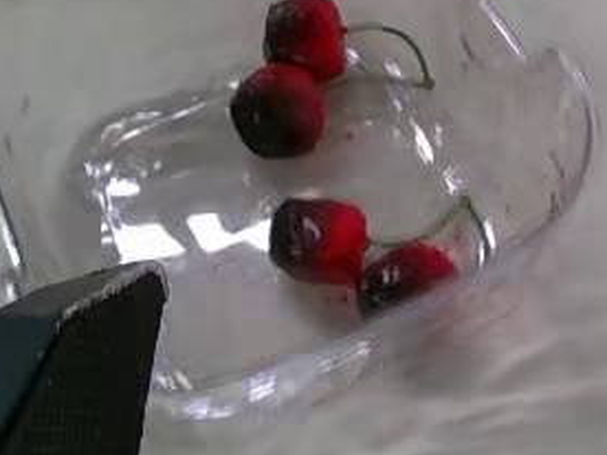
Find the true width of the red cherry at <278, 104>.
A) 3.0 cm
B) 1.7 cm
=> A) 3.0 cm
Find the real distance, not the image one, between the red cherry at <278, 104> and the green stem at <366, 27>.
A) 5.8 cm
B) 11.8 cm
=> A) 5.8 cm
